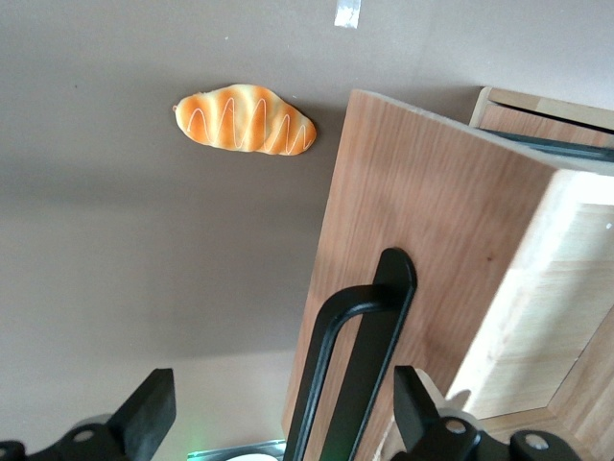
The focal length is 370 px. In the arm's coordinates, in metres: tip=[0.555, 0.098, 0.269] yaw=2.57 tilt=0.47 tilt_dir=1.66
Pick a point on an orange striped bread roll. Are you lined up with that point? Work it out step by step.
Orange striped bread roll: pixel (237, 117)
Going straight down, the gripper lands at: (219, 162)
Offset right in the image ≈ 0.019 m
Offset up in the image ≈ 0.052 m
Image right, in the arm's axes = (cos(yaw), sin(yaw)) = (cos(2.57), sin(2.57)) = (-0.841, 0.541)
Image up, in the arm's axes = (-sin(yaw), cos(yaw)) = (-0.541, -0.841)
Move = offset right × image right + offset up × image up = 0.019 × (-0.841, 0.541) + 0.052 × (-0.541, -0.841) = (-0.044, -0.033) m
Goal = tip + move = (0.555, 0.098) + (-0.044, -0.033) = (0.511, 0.065) m
Length of the move = √((-0.044)² + (-0.033)²) = 0.055 m
Lined up (within 0.02 m)? 0.055 ≥ 0.02, so no
